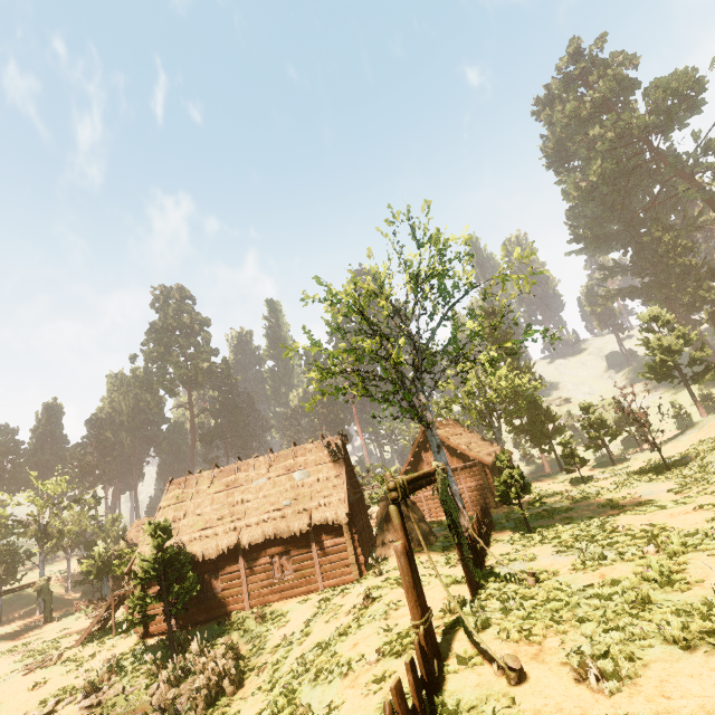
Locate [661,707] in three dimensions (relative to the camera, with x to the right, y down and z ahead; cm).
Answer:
(410, 472, 482)

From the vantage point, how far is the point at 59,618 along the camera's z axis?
32.3m

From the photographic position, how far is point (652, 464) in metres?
26.8

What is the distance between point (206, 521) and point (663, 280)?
7115cm

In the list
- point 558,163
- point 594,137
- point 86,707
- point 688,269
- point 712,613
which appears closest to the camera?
point 712,613

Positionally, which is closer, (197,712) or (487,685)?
(487,685)

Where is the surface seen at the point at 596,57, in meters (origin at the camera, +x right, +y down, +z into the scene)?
(41.57, -52.28, 62.31)

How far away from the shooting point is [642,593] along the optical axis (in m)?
7.34

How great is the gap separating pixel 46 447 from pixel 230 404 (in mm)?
34846

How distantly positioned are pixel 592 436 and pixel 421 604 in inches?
1304

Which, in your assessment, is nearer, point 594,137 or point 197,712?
point 197,712

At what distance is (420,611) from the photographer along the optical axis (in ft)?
23.8

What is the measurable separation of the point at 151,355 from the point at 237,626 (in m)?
66.1

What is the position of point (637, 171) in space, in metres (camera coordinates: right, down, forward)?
(49.07, -32.62, 62.69)

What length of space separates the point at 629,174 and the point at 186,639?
3186 inches

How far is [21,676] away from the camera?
58.9 ft

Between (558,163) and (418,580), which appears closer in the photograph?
(418,580)

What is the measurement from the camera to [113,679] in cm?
1584

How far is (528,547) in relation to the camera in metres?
13.1

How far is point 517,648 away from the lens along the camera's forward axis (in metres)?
7.07

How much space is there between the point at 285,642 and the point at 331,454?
33.8 feet

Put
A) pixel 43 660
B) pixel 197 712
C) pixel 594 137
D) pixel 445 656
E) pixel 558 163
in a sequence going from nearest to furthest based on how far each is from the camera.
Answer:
1. pixel 445 656
2. pixel 197 712
3. pixel 43 660
4. pixel 594 137
5. pixel 558 163

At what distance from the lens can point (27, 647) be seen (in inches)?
920
